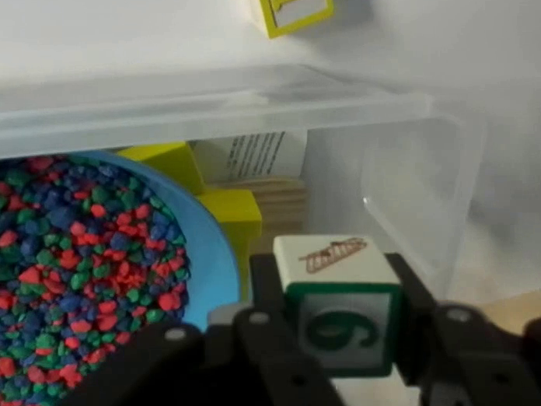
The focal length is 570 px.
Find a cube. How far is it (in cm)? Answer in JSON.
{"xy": [343, 289], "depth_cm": 13.9}
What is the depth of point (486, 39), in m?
0.295
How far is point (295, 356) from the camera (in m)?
0.104
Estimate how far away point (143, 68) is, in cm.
26.2
